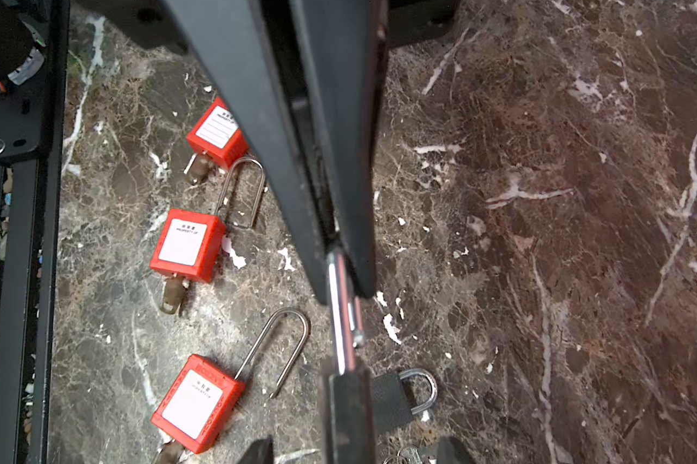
If only the red padlock located at (184, 258) can be moved, which way, right or left, should it go in the camera image to line up with the gripper? -> right
From the middle of the image, which direction, right or left, should a sideways sweep go so that it reaches the border having never met the small padlock located at (191, 413)? -> right
